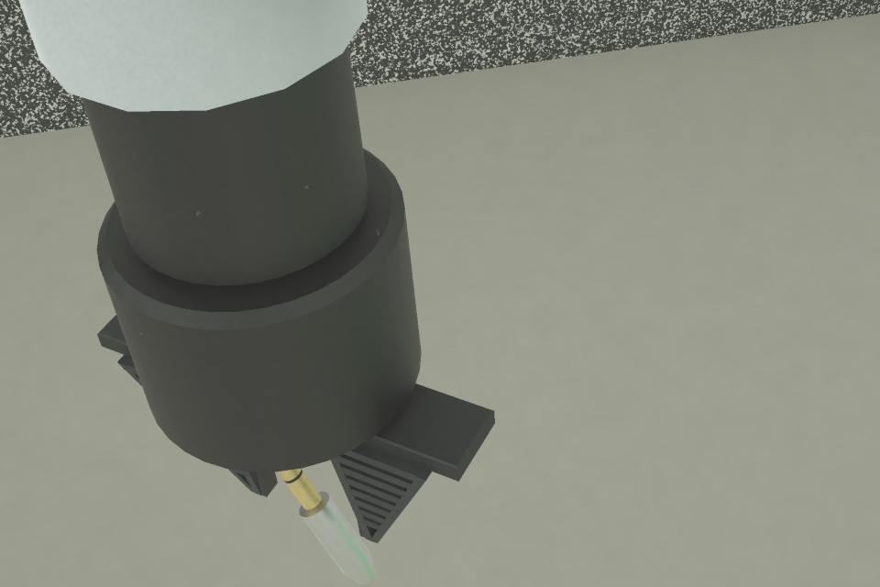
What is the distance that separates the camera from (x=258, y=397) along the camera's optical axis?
10.94 inches

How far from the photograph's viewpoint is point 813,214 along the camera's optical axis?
2158mm

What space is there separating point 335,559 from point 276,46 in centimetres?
20.0

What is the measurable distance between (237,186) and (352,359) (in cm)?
5.6

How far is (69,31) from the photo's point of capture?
8.69 inches

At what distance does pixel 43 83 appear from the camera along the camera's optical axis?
2342mm

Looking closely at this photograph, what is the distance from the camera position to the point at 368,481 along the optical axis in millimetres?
322

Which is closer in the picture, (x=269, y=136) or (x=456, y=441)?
(x=269, y=136)

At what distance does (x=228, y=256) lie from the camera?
258mm

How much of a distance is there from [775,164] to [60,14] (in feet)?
7.178

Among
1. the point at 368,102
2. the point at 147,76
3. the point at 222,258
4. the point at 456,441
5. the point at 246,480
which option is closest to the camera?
the point at 147,76

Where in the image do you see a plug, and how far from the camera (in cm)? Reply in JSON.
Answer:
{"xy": [331, 527], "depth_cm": 36.8}

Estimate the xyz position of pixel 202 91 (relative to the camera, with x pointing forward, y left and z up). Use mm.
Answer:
(223, 45, 38)

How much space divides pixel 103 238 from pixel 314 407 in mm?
65

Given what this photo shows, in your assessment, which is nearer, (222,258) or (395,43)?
(222,258)

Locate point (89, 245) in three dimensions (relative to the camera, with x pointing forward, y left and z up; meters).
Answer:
(2.124, 0.625, 0.086)

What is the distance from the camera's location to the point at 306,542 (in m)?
1.620

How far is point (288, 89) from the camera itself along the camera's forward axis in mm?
237
